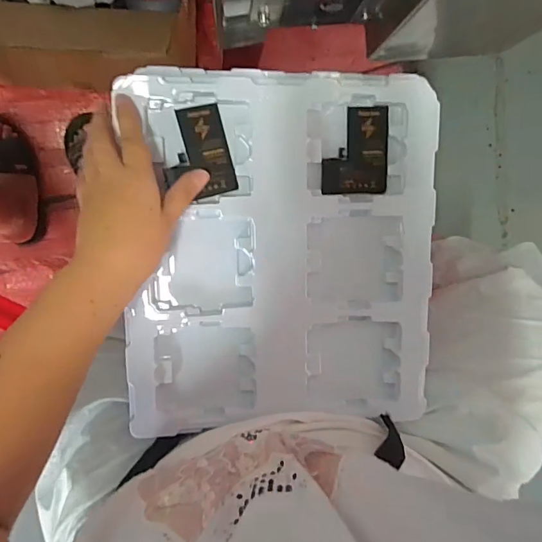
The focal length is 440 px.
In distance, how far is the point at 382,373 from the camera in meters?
0.434

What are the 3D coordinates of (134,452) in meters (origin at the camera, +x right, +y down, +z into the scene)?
(-0.134, 0.179, 0.436)

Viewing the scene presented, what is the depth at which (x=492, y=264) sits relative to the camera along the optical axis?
0.544 meters

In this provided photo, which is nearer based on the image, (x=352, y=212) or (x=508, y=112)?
(x=352, y=212)

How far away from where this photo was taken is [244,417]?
0.415 metres

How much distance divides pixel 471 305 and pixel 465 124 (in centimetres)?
67.3

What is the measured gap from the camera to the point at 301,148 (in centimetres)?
39.2

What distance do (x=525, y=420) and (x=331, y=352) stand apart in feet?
0.736

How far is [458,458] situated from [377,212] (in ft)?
0.843

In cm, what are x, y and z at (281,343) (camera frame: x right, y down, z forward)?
(1.0, 6.7, 41.3)

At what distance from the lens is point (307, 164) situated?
39.5 cm

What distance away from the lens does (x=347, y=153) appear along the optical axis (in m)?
0.401

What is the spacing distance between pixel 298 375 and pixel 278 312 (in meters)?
0.065

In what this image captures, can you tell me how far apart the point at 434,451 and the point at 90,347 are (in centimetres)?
34.8

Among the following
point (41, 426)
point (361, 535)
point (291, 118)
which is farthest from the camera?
point (291, 118)

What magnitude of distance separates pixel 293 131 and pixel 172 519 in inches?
12.04

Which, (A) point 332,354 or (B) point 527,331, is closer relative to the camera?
(A) point 332,354

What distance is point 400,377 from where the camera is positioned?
1.419 ft

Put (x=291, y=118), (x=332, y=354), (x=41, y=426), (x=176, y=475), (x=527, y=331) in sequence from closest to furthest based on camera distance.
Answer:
(x=176, y=475) < (x=41, y=426) < (x=291, y=118) < (x=332, y=354) < (x=527, y=331)

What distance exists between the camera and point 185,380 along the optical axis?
0.411m

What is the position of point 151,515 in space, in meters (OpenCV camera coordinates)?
(-0.061, 0.125, 0.226)

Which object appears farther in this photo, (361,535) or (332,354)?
(332,354)

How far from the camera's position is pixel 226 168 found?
1.275 ft
